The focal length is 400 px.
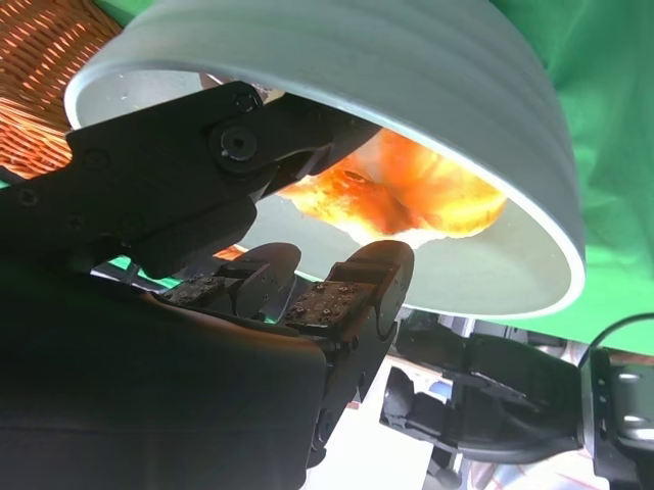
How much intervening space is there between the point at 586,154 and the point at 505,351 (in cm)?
12.4

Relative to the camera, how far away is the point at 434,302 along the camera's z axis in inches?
8.15

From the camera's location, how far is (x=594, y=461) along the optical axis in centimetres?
23.0

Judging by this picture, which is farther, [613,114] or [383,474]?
[383,474]

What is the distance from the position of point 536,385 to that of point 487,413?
0.036m

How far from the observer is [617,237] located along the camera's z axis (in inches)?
10.51

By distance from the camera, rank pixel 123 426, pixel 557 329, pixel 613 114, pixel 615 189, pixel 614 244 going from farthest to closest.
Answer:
pixel 557 329
pixel 614 244
pixel 615 189
pixel 613 114
pixel 123 426

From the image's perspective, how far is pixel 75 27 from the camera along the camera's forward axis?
0.220m

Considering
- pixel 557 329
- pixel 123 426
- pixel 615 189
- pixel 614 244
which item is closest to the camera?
pixel 123 426

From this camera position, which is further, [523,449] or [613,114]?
[523,449]

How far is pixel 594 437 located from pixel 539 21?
22.3 cm

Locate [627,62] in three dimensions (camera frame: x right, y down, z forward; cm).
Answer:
(11.6, -7.1, 15.4)

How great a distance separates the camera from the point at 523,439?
0.243m

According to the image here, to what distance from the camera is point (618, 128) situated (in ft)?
0.595

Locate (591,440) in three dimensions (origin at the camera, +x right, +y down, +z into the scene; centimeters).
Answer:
(15.1, 11.4, 22.9)

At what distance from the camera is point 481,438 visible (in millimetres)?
250

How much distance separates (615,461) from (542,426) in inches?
1.53

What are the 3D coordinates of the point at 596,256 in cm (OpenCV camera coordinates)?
(20.2, 1.0, 30.2)

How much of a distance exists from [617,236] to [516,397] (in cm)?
13.0

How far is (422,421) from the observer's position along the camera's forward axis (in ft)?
0.847

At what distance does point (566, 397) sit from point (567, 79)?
0.189 metres

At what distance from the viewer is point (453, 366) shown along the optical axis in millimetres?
244

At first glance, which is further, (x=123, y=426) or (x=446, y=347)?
(x=446, y=347)
